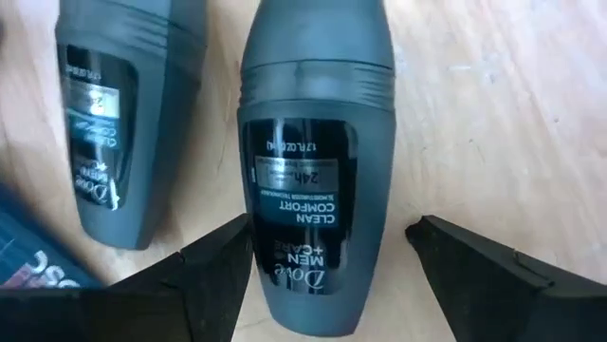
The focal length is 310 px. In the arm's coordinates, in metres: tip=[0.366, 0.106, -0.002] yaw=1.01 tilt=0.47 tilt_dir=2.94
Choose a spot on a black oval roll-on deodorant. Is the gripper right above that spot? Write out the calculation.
Black oval roll-on deodorant: pixel (318, 161)
Where the gripper would land: (334, 225)
Gap right in the picture ≈ -0.001 m
Gap up in the picture ≈ 0.018 m
Picture right, in the arm's axes = (cos(yaw), sin(yaw)) = (cos(1.01), sin(1.01)) = (0.532, 0.847)
Picture up, in the arm's axes = (-sin(yaw), cos(yaw)) = (-0.847, 0.532)
Move = gap right * picture right + gap up * picture up = -0.001 * (0.532, 0.847) + 0.018 * (-0.847, 0.532) = (-0.016, 0.009) m
Goal = tip + move = (0.366, 0.106) + (-0.016, 0.009) = (0.350, 0.115) m
Distance to move = sqrt((-0.016)^2 + 0.009^2) = 0.018 m
Lined up (within 0.02 m)? 0.018 < 0.02, so yes
